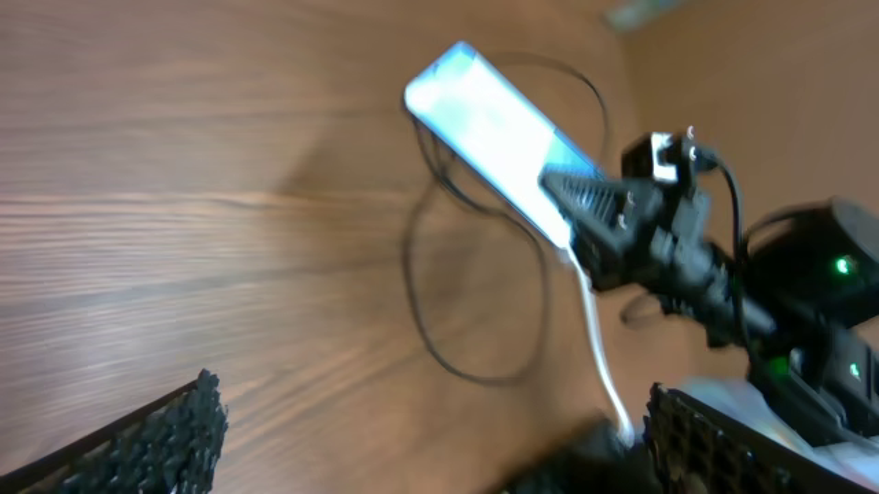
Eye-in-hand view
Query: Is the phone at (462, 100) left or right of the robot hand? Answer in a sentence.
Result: Compared with the jaws, the phone at (462, 100) is off to the right.
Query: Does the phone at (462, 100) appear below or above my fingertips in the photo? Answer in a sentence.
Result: In the photo, the phone at (462, 100) is above the fingertips.
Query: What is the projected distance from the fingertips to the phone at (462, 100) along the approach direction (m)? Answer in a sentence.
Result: The remaining forward travel before the fingers are even with the phone at (462, 100) is 0.281 m.
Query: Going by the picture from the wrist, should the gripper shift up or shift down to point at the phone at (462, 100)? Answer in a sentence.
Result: The gripper, to aim squarely at the phone at (462, 100), must move in the image up.
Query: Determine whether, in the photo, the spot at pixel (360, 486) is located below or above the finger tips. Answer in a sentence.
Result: In the photo, the spot at pixel (360, 486) is below the finger tips.
